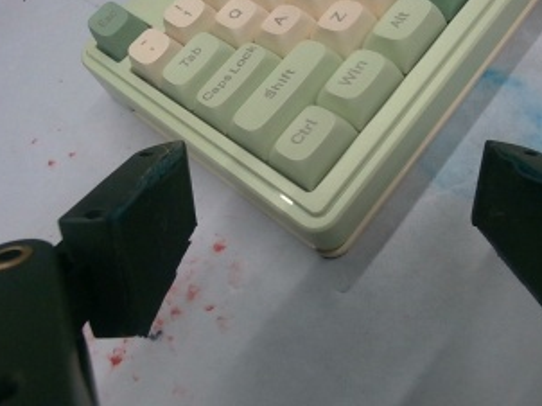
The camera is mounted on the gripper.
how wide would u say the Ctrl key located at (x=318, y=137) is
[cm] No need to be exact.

Somewhere near 2 cm.

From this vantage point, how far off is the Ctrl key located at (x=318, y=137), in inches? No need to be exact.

4 in, roughly.

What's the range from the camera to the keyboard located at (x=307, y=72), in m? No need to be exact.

Its depth is about 0.12 m.

